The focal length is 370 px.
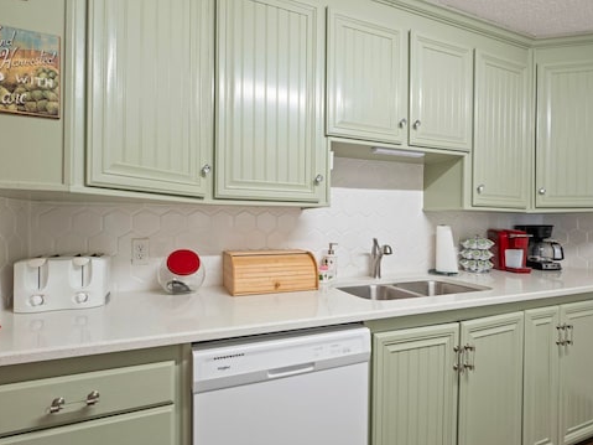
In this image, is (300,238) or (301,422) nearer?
(301,422)

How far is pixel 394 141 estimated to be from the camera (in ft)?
5.99

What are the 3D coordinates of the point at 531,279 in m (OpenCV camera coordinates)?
(1.36, 0.33, 2.15)

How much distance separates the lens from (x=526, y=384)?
179 centimetres

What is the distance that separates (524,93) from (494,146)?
0.43 meters

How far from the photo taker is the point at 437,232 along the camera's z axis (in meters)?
2.31

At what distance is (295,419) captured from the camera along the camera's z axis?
123 centimetres

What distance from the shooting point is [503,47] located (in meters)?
2.18

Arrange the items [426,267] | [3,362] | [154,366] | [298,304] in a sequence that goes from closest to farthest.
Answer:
[3,362], [154,366], [298,304], [426,267]

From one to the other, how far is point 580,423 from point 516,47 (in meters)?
2.14

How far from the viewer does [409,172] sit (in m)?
2.33

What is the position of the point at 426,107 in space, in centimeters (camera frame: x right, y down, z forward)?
(67, -59, 191)

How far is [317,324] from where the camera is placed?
128 centimetres

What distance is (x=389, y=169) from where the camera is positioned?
2261 mm

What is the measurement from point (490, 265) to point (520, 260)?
20 centimetres

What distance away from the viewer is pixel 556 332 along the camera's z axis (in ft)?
6.15

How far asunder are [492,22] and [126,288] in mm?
2410

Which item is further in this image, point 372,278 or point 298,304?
point 372,278

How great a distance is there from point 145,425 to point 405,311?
967 millimetres

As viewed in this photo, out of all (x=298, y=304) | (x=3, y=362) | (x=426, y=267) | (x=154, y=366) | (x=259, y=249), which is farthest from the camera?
(x=426, y=267)

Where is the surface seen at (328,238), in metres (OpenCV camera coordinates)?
(0.18, 0.09, 2.08)

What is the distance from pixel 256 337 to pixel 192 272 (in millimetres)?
508
